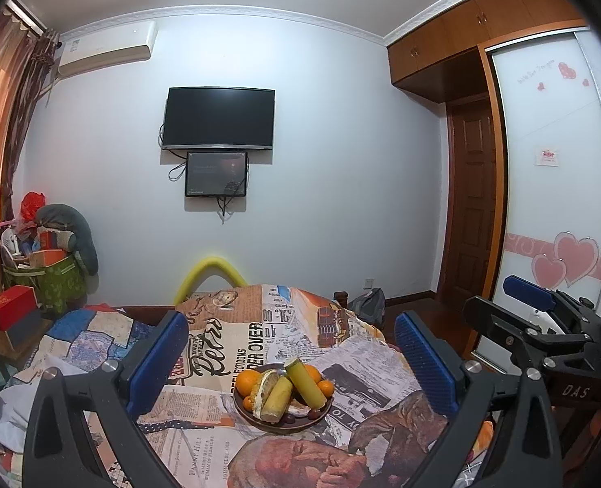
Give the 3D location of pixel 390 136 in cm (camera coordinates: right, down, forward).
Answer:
(77.0, -91.0, 190.3)

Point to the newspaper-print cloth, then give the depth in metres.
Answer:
[251, 345], 0.659 metres

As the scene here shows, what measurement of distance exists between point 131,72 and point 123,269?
1.432m

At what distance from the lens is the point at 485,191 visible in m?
1.690

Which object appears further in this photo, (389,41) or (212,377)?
(389,41)

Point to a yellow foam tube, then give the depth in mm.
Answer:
(213,262), 1601 mm

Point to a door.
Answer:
[473,207]

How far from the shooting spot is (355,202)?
1903mm

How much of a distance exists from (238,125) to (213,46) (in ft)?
2.373

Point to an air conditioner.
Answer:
[107,53]

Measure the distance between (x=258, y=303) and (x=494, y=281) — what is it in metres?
1.305

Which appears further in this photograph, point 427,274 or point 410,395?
point 427,274

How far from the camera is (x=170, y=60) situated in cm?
124.6

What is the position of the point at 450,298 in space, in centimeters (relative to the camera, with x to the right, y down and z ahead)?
(148.3, 54.1, 211.6)

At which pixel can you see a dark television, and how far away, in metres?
[219,118], 1.400 metres

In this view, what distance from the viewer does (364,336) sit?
0.710 metres

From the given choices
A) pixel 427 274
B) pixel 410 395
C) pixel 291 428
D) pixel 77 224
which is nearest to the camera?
pixel 291 428

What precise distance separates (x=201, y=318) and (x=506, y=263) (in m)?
1.535

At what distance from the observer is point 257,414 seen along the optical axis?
1.170 feet

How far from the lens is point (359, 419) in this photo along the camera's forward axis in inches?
14.69

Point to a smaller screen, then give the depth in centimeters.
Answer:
(217, 173), 146.1 centimeters

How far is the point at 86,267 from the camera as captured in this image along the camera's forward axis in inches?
48.11

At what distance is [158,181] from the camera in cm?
141.6
